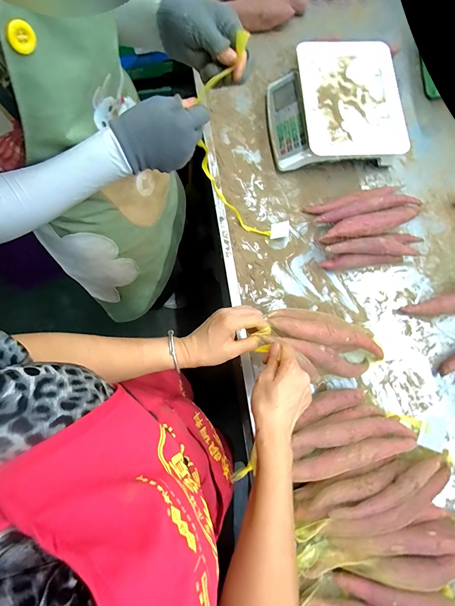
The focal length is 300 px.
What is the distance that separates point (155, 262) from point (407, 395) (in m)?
0.607

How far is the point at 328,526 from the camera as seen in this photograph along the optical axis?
0.472 metres

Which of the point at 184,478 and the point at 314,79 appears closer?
the point at 184,478

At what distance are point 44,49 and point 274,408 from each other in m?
0.449

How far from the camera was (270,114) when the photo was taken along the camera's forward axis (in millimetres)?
733

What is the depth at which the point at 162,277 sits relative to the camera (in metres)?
0.785

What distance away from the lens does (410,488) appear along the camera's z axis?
491mm

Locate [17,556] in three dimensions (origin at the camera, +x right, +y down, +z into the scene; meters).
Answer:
(-0.114, 0.137, 0.163)

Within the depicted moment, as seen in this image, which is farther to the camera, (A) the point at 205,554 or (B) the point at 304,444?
(B) the point at 304,444

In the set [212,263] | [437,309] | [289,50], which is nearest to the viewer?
[437,309]

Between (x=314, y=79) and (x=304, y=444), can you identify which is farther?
(x=314, y=79)

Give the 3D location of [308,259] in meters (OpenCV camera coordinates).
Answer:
(0.178, -0.096, 0.662)

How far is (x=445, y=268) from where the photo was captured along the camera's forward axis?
675mm

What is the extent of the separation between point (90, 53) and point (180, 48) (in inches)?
5.63

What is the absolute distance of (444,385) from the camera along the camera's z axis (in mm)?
617

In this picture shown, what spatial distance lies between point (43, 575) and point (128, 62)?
1.202 meters

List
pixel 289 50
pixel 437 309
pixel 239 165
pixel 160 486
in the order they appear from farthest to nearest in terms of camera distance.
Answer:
1. pixel 289 50
2. pixel 239 165
3. pixel 437 309
4. pixel 160 486

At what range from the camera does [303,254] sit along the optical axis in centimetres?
66.4

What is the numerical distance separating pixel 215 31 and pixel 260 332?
0.405m

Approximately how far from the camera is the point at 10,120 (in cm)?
33.8

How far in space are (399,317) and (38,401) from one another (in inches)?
25.80

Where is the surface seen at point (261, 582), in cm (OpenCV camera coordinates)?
(3.3, 27.2, 29.3)

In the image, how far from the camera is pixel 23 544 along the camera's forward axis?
0.547ft
